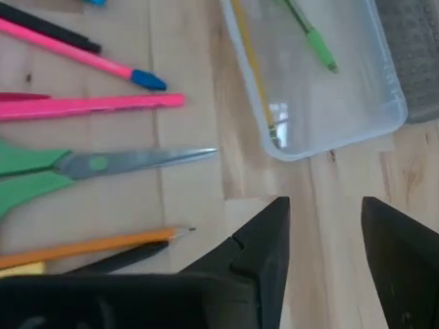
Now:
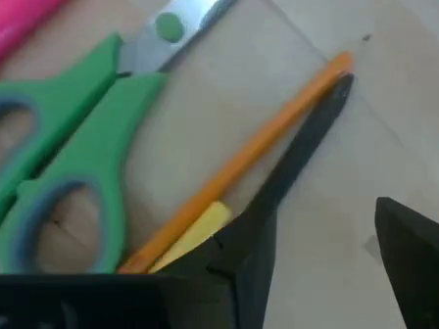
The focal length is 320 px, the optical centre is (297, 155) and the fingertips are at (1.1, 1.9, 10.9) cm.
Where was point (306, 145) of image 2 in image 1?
[119, 262]
